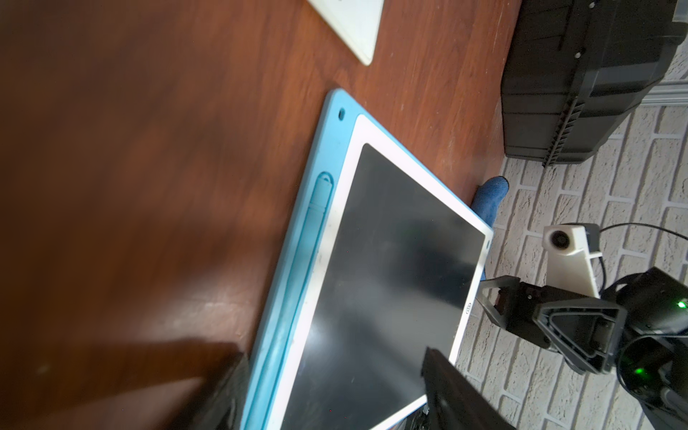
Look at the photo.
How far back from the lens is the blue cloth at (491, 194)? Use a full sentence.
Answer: The blue cloth at (491, 194) has a depth from the camera of 41 centimeters.
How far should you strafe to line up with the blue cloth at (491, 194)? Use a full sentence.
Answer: Relative to the jaws, the side-to-side position of the blue cloth at (491, 194) is 26 centimeters to the right.
